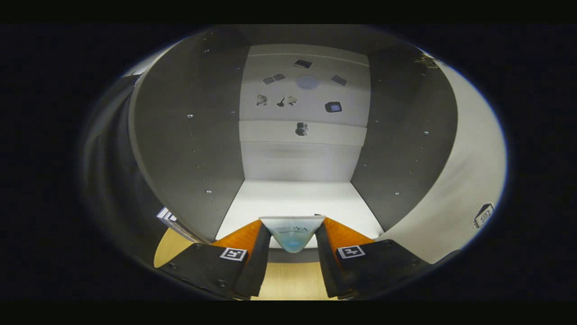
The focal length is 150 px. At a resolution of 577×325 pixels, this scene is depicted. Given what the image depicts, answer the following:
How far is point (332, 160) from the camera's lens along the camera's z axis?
16.86 inches

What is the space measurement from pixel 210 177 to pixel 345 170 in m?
0.379

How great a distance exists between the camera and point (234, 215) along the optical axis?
0.313 m

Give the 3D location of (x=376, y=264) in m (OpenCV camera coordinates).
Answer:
(0.046, 0.059, 0.053)

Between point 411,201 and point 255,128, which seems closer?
point 411,201

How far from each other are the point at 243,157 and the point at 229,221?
216mm

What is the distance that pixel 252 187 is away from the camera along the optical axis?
1.387 feet

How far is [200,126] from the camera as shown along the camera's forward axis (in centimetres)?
20.3

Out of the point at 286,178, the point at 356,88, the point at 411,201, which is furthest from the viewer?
the point at 286,178

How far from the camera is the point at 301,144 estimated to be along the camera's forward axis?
403 millimetres

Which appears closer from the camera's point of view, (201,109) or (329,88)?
(201,109)

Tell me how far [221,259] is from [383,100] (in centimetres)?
41.2

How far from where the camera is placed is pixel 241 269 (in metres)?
0.060

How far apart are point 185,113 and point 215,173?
0.499 feet

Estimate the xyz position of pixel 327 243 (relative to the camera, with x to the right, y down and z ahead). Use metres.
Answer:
(0.026, 0.062, 0.093)

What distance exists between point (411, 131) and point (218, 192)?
1.328ft

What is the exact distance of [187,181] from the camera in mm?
182

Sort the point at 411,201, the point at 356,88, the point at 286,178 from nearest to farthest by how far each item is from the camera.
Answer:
the point at 411,201, the point at 356,88, the point at 286,178

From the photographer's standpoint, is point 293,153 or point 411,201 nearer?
point 411,201

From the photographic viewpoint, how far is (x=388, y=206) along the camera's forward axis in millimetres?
263

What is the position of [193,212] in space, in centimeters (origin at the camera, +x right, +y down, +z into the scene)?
(-15.9, 8.2, 19.0)

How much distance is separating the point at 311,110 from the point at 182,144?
0.310 meters

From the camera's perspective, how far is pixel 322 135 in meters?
0.387
